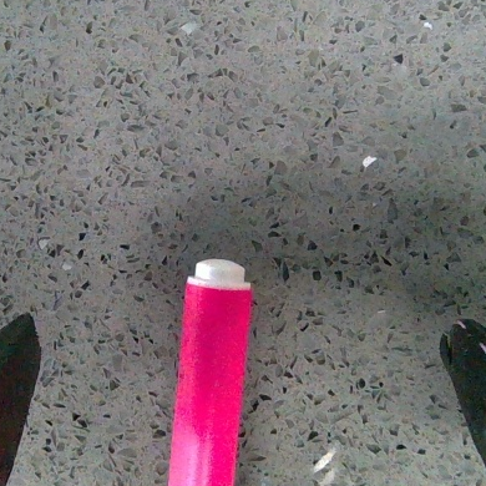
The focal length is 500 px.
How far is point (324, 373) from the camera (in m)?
0.118
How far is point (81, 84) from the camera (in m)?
0.130
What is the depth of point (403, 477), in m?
0.114
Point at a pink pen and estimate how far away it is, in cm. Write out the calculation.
Position in the image: (217, 308)
Opposite edges: (178, 385), (241, 391)
Size in pixels = √((241 - 178)² + (391 - 385)²) = 63 px
Real size ≈ 1.4 cm
Depth = focal length · real size / size in pixels = 500 · 1.4 / 63 = 11.1 cm
